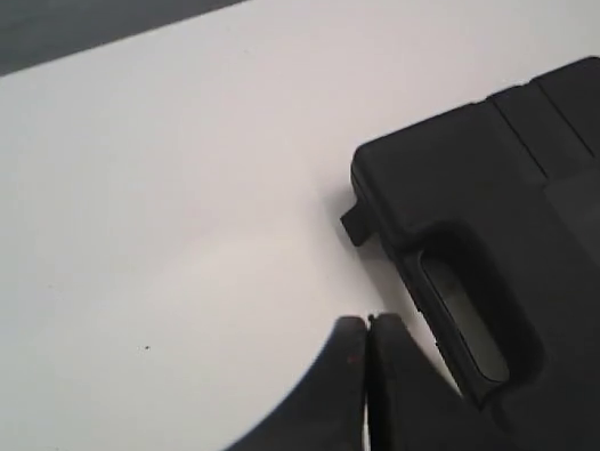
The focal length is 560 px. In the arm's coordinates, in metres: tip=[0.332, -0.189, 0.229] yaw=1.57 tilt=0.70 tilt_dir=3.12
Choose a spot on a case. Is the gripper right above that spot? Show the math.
Case: at (548, 255)
Where the gripper would land: (356, 412)
Error right in the image ≈ 0.113 m
Error up in the image ≈ 0.088 m
Image right, in the arm's axes = (cos(yaw), sin(yaw)) = (cos(1.57), sin(1.57)) = (0.001, 1.000)
Image up, in the arm's axes = (-sin(yaw), cos(yaw)) = (-1.000, 0.001)
Move = error right × image right + error up × image up = 0.113 × (0.001, 1.000) + 0.088 × (-1.000, 0.001) = (-0.088, 0.113) m
New position = tip + move = (0.332, -0.189) + (-0.088, 0.113) = (0.244, -0.076) m
Distance to move = √((-0.088)² + 0.113²) = 0.143 m
Lined up (within 0.02 m)? 0.143 ≥ 0.02, so no
